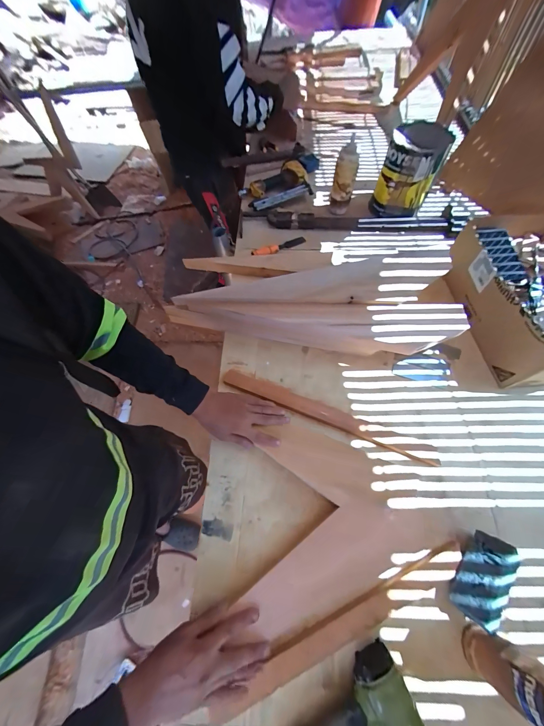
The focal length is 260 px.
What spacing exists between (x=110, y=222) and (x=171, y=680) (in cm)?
249.0

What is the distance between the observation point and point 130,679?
337 millimetres

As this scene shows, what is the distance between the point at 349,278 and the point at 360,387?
244mm

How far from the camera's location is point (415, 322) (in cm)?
55.2

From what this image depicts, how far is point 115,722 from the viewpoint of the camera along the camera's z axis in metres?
0.309

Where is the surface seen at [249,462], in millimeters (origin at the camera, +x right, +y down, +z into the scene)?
(-45, 200, 520)

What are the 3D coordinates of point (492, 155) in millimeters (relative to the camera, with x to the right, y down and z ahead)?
(677, -636, 793)

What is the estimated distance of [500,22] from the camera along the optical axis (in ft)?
2.875

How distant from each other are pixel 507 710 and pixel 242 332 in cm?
74.5

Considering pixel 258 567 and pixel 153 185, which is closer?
pixel 258 567

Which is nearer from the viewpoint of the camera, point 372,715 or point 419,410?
point 372,715

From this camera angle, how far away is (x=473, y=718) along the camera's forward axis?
14.30 inches

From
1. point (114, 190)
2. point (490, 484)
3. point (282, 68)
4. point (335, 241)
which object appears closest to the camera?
point (490, 484)

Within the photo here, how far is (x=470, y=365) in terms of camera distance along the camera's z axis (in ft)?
2.007

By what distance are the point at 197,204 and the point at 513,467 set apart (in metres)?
1.342

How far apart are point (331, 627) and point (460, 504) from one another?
0.308m

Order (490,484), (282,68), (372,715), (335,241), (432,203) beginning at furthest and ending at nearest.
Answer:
(282,68) > (432,203) > (335,241) > (490,484) > (372,715)

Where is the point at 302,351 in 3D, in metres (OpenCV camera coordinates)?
(0.077, -0.028, 0.645)

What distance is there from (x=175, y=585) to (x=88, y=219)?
2445 millimetres

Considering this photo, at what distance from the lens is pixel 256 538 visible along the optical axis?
465 mm

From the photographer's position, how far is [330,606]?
0.404m

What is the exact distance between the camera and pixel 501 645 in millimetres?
350
